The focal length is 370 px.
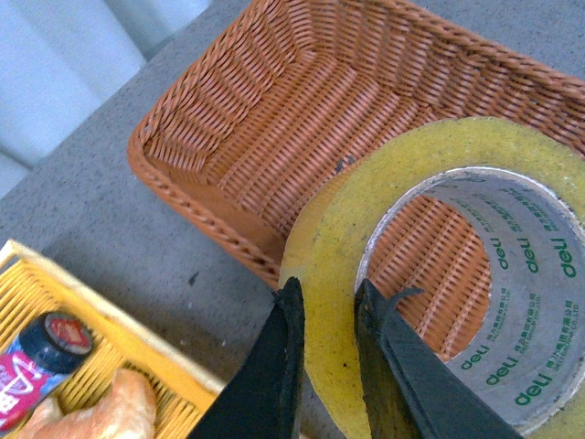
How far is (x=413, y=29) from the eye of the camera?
28.9 cm

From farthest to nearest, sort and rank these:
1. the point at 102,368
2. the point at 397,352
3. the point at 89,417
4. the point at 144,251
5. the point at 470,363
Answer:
the point at 144,251 → the point at 102,368 → the point at 89,417 → the point at 470,363 → the point at 397,352

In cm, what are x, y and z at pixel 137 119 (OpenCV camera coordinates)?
(-15.6, -10.7, 36.7)

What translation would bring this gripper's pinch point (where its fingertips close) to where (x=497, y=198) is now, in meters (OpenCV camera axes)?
(0.059, -0.028, 0.021)

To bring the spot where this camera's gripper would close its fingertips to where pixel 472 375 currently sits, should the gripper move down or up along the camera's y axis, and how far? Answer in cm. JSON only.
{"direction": "down", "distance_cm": 3.7}

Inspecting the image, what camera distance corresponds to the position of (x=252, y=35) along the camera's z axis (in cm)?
31.4

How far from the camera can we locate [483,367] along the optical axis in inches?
5.21

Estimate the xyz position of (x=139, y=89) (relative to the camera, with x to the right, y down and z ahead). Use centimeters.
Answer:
(-16.0, -14.3, 38.1)

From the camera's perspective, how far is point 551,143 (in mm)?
105

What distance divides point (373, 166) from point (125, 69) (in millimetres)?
369

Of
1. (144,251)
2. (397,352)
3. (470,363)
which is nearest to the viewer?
(397,352)

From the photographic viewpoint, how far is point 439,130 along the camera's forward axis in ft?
0.34

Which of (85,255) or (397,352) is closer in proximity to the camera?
(397,352)

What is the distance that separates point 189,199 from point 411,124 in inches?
7.82

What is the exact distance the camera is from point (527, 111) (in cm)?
27.2

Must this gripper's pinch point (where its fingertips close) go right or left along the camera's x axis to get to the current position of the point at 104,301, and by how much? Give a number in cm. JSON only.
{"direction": "left", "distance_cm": 13.5}

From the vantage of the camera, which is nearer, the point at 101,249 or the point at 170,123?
the point at 170,123

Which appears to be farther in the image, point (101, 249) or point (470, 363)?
point (101, 249)

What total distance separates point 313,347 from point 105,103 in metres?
0.38

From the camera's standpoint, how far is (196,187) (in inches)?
11.57

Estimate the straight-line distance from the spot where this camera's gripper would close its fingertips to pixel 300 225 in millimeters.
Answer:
26

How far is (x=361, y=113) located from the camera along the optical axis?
12.92 inches

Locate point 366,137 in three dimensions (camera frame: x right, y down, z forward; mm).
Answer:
(65, -77, 320)

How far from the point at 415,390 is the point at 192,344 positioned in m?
0.26

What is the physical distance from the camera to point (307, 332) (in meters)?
0.10

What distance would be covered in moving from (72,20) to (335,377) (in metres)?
0.36

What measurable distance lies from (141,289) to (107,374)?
0.226ft
